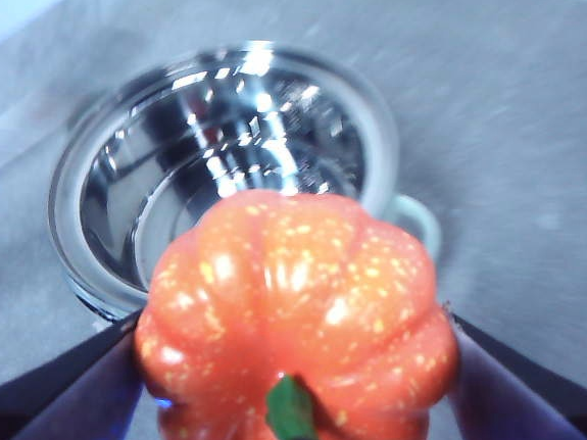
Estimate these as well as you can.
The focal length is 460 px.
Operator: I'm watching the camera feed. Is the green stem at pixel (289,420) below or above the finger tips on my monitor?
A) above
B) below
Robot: B
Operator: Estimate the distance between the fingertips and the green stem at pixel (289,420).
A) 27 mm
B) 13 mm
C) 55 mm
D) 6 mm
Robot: C
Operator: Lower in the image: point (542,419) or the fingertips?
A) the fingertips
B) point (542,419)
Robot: B
